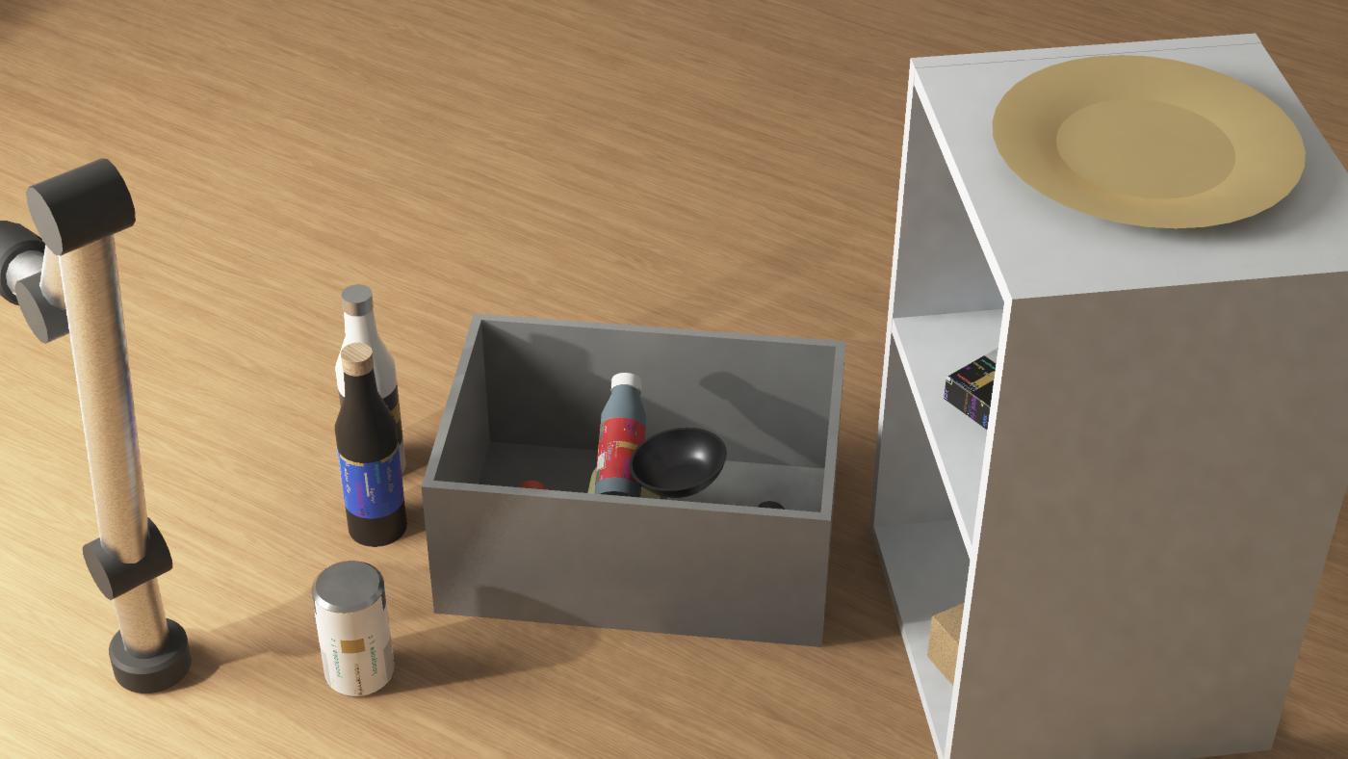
| the point at (891,496) camera depth (meters) | 2.11 |
| the point at (61,237) → the bottle seen at (620,437) length (meters) | 0.65 |
| the plate seen at (1149,142) z distance from camera (meters) | 1.69 |
| d(the point at (494,357), the plate seen at (1149,142)) (meters) | 0.76 |
| depth order the point at (431,397) vs the can seen at (353,628) - farther | point at (431,397) |
| d(the point at (431,397), the can seen at (353,628)) (meters) | 0.44 |
| the point at (891,496) to the point at (440,550) dist (meters) | 0.45 |
